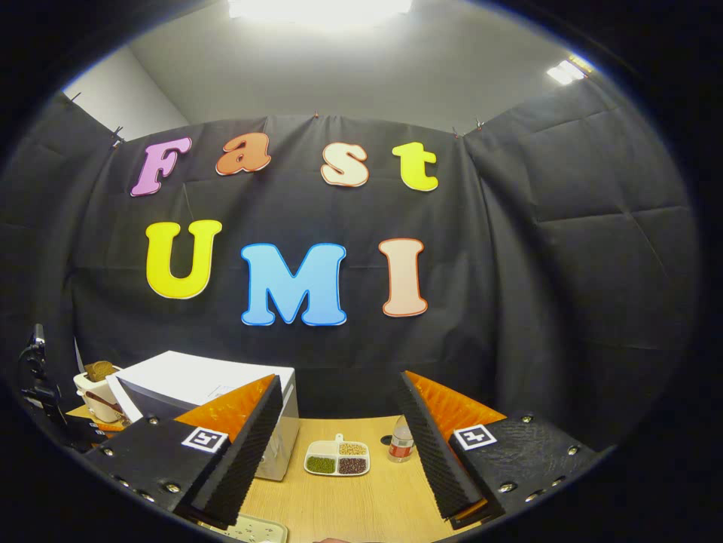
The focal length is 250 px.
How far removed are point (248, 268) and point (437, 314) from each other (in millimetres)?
652

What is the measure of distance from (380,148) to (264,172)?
464 mm

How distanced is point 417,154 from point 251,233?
737 millimetres

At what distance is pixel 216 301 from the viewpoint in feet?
2.176

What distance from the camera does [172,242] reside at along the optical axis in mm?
635

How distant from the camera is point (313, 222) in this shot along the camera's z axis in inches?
29.86

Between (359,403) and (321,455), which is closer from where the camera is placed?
(321,455)

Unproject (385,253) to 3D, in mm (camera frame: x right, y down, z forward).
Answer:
(82, -66, 790)

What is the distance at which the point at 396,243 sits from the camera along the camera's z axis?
0.802m

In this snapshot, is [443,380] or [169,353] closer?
[169,353]

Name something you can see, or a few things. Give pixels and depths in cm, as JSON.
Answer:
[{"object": "divided dish", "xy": [338, 458], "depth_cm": 41.5}, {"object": "bottle", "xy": [401, 442], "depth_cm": 39.8}]

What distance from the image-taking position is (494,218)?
0.759 meters

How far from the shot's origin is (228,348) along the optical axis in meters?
0.655

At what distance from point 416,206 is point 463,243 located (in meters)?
0.234

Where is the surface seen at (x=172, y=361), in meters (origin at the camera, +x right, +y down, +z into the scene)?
(-0.485, 0.266, 0.436)

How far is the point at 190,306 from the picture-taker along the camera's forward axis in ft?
2.087

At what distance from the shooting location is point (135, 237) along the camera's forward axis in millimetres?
586
